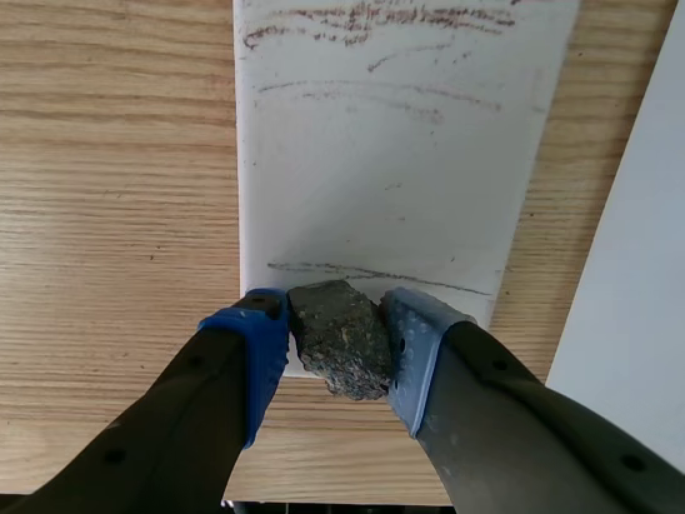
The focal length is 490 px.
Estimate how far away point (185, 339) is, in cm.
13.6
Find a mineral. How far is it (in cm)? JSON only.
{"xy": [343, 342], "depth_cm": 12.0}
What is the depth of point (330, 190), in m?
0.102
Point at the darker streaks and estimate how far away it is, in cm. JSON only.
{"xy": [384, 19], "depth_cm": 8.5}
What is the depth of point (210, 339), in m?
0.106
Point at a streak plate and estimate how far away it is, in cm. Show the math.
Location: (384, 164)
Endpoints: (238, 163), (534, 163)
Size in pixels = 534 − 238 = 296 px
True size ≈ 6.0 cm
Distance from the camera = focal length × true size / size in pixels = 490 × 6.0 / 296 = 9.9 cm
